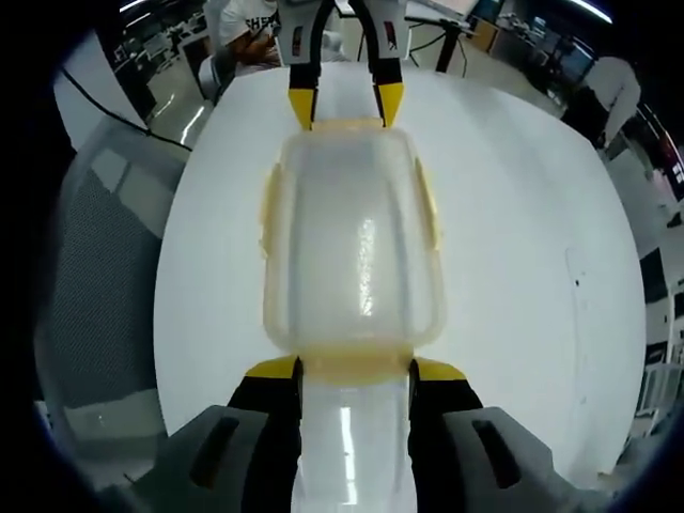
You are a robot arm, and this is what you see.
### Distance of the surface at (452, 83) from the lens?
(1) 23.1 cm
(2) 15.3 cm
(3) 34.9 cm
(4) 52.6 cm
(3) 34.9 cm

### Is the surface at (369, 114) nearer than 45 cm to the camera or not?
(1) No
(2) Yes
(2) Yes

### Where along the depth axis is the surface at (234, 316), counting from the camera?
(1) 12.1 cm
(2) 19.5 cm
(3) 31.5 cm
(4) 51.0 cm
(2) 19.5 cm

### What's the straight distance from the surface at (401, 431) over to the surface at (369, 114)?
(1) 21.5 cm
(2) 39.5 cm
(2) 39.5 cm

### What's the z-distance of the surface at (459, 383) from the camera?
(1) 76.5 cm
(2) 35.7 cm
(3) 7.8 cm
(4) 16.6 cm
(3) 7.8 cm

